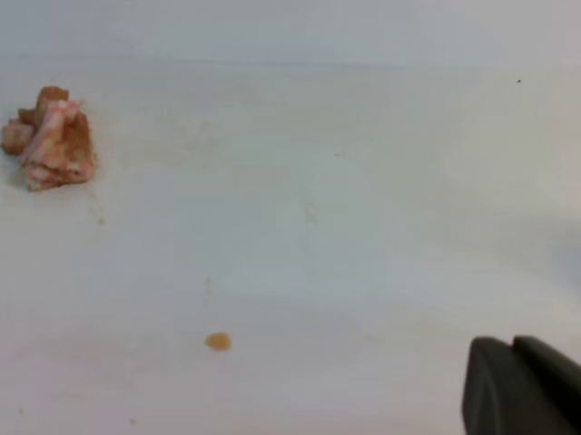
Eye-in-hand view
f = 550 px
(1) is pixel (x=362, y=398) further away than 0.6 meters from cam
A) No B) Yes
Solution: A
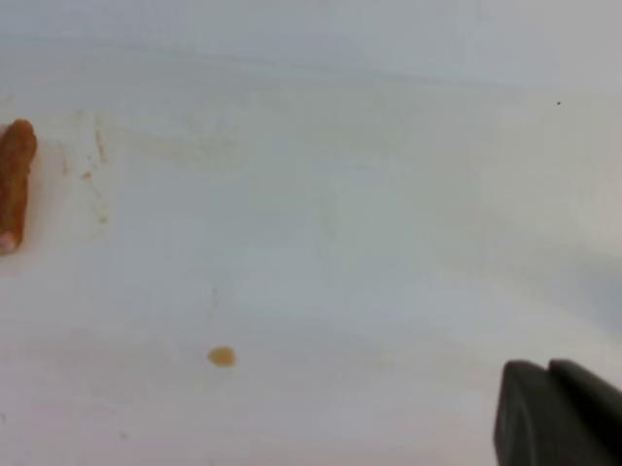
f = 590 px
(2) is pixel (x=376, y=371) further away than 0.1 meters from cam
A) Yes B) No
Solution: A
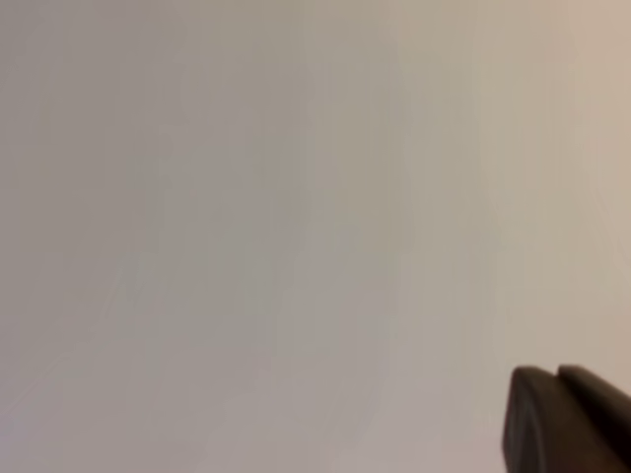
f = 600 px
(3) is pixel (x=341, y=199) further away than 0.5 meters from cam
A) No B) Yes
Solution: A
